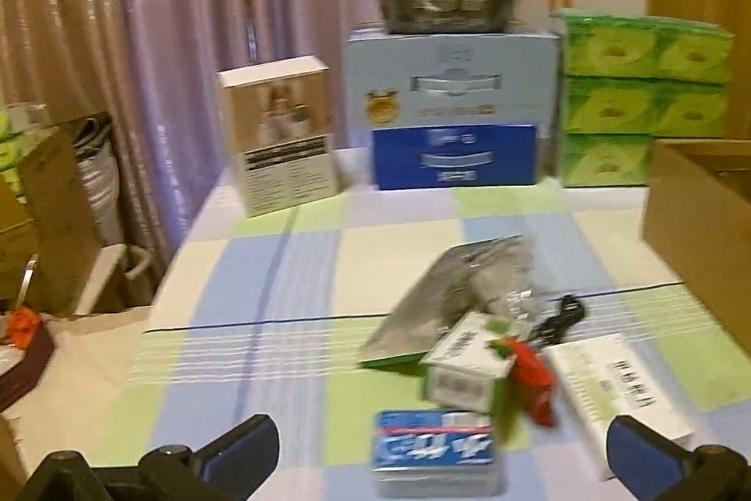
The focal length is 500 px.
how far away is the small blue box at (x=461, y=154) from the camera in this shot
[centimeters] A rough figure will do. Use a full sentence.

Seen from the camera, the small blue box at (x=461, y=154) lies at a depth of 67 cm.

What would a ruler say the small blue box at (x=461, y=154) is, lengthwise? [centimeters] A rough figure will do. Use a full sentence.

The object referred to as the small blue box at (x=461, y=154) is roughly 23 cm long.

